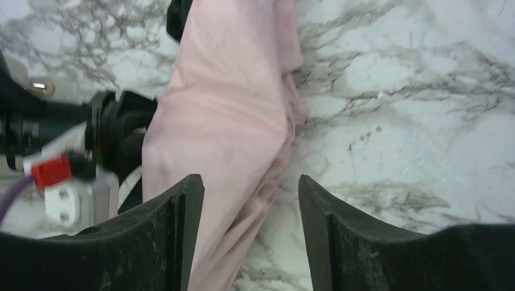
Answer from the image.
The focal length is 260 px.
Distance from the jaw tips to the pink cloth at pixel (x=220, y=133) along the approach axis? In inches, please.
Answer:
3.5
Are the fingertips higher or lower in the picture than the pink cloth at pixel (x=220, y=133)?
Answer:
lower
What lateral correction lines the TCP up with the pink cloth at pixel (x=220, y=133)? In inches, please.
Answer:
left by 1.2
